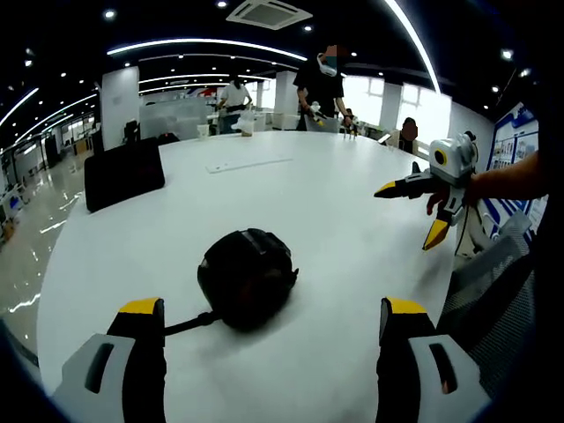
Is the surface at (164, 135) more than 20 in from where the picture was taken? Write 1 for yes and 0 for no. 1
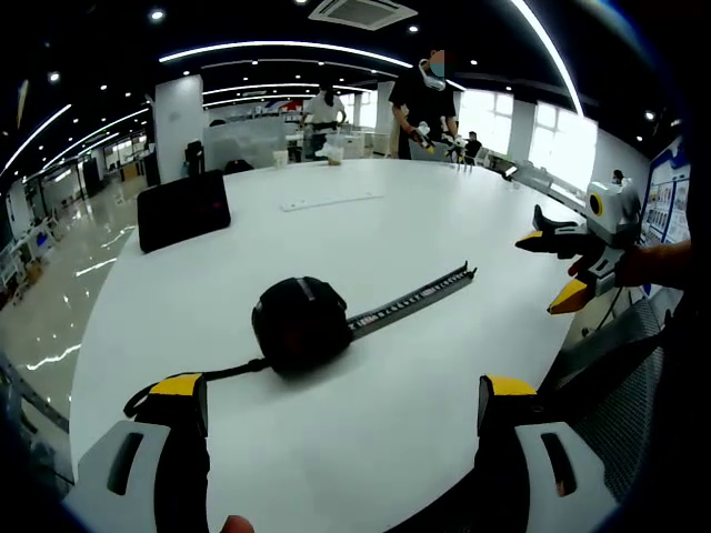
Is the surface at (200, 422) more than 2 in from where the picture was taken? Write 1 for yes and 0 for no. 1
